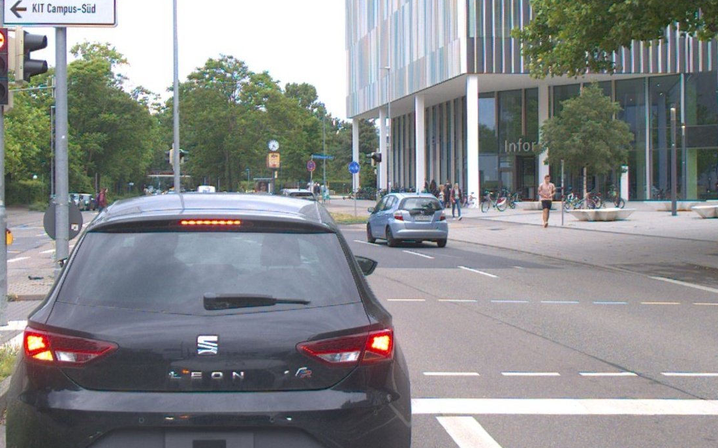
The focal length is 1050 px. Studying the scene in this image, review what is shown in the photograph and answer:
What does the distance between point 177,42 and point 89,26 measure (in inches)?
1050

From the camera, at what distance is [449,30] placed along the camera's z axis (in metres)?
69.0

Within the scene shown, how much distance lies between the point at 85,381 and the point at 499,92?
78.0 metres

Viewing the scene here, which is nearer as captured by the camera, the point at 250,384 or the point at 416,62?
the point at 250,384

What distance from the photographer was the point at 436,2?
7226 cm

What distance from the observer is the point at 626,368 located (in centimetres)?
918

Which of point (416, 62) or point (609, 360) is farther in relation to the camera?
point (416, 62)

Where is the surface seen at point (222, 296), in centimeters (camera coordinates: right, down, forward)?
(-55, 28, 425)

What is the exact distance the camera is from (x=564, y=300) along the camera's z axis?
15.0 meters

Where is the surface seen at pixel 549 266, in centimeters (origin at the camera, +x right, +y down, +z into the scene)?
(389, 83, 2216)

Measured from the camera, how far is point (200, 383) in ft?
13.0

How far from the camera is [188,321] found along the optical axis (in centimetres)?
401

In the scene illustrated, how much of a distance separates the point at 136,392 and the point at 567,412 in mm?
4108

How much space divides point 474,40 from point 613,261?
4490 cm

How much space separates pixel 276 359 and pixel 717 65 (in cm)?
6808

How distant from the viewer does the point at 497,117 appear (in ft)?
264

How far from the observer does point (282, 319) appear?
13.0ft

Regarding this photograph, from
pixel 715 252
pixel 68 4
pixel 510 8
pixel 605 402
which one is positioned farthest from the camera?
pixel 510 8

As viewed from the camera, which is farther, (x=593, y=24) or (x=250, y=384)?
(x=593, y=24)

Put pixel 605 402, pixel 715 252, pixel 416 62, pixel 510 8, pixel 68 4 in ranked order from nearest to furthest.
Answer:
pixel 605 402 < pixel 68 4 < pixel 715 252 < pixel 510 8 < pixel 416 62

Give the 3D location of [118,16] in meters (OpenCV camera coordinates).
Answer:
(-3.64, -3.00, 15.63)

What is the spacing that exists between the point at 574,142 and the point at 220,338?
158ft

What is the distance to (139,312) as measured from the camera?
4032mm
